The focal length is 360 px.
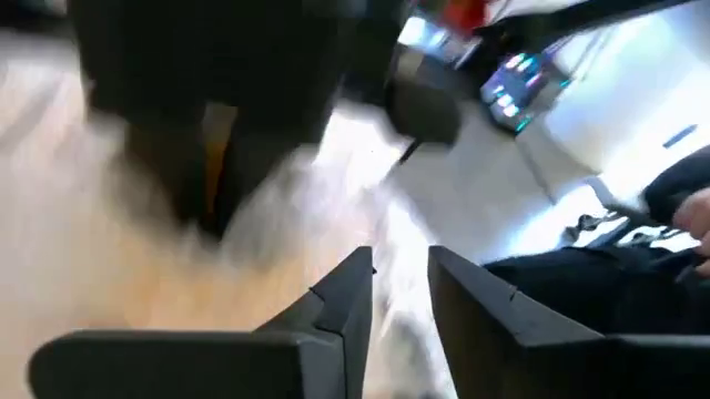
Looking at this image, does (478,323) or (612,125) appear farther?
(612,125)

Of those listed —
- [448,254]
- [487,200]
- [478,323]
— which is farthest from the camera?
[487,200]

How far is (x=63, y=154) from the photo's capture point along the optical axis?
0.652 feet

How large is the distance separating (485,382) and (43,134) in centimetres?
25.3

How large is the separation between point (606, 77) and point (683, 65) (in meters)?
0.415

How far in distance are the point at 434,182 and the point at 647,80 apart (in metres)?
2.010

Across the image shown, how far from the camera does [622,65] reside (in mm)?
2495

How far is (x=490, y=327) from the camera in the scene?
0.062 m

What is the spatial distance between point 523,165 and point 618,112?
110.6 cm

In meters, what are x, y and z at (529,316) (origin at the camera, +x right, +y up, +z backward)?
(0.030, -0.020, -0.063)

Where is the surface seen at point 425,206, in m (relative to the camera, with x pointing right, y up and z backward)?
(0.272, -0.012, -1.461)

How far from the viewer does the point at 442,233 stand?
1.420 meters

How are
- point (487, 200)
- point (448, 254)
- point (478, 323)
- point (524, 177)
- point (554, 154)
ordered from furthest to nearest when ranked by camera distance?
1. point (554, 154)
2. point (524, 177)
3. point (487, 200)
4. point (448, 254)
5. point (478, 323)

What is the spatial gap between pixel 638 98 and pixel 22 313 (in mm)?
3236

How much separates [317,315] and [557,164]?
263.0 cm

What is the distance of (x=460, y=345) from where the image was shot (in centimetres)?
7.9

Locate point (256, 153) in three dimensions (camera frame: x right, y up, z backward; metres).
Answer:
(-0.040, 0.020, -0.142)

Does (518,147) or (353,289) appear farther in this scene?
(518,147)

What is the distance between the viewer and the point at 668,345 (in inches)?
1.32

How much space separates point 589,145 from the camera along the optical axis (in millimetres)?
2686

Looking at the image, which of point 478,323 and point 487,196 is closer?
point 478,323

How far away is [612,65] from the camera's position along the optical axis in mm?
2525

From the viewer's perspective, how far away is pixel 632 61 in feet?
8.080
